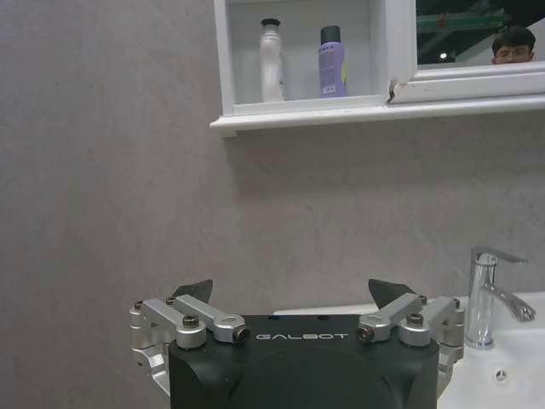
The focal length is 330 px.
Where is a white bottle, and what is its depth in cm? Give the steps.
Pixel: (271, 42)
Opposite edges: (270, 19), (273, 100)
Size in pixels = sqrt((273 - 270)^2 + (100 - 19)^2) = 81 px
Actual size ≈ 13.9 cm
Distance = focal length * actual size / size in pixels = 330 * 13.9 / 81 = 56.6 cm
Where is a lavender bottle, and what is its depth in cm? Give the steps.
Pixel: (332, 50)
Opposite edges: (330, 25), (333, 96)
Size in pixels = sqrt((333 - 330)^2 + (96 - 25)^2) = 71 px
Actual size ≈ 11.9 cm
Distance = focal length * actual size / size in pixels = 330 * 11.9 / 71 = 55.3 cm
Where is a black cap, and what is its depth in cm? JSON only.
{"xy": [329, 33], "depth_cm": 55.7}
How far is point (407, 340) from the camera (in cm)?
12.5
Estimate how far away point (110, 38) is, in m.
0.636
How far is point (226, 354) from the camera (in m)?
0.119
